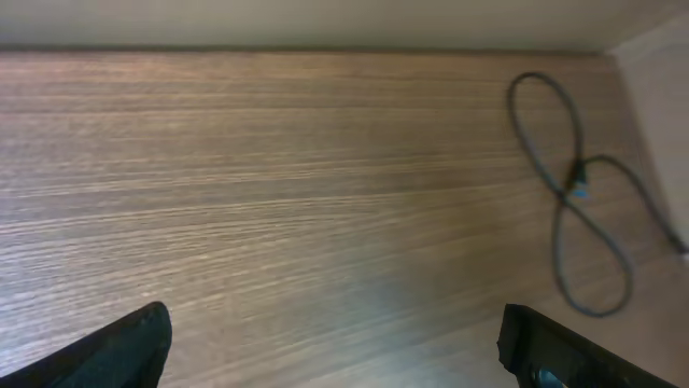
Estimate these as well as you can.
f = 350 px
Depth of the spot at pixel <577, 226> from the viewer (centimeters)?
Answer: 37.0
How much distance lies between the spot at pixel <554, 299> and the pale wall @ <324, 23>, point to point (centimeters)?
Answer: 32.8
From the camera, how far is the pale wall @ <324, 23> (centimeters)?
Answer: 26.9
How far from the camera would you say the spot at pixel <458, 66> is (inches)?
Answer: 13.8
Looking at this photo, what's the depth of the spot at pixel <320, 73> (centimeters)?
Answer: 28.5
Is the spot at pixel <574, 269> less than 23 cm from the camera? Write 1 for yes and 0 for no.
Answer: 0
